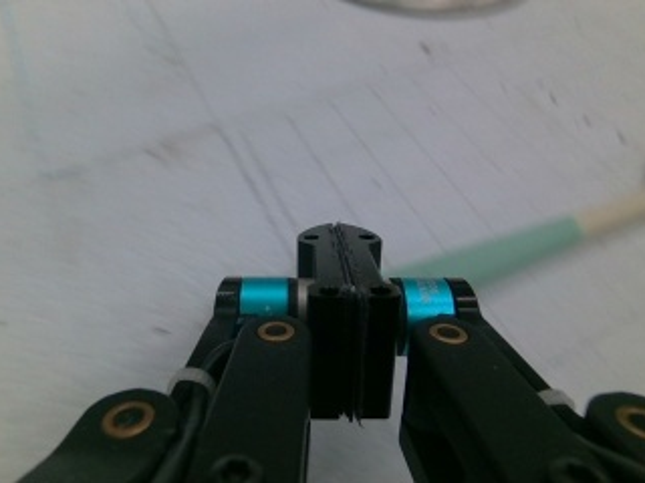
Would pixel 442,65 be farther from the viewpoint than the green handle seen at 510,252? yes
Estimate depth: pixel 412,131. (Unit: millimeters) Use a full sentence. The distance from the camera to pixel 412,131 is 173mm.
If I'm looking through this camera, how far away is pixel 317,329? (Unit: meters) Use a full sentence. Pixel 317,329 is at a depth of 0.079m.
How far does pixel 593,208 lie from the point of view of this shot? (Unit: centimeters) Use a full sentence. The estimated depth of pixel 593,208 from the camera is 15.9cm.
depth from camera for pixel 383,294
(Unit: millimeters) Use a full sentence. The estimated depth of pixel 383,294 from the camera is 79mm.
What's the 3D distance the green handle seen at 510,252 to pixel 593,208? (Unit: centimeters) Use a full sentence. From the green handle seen at 510,252 to pixel 593,208 it is 4.0cm.
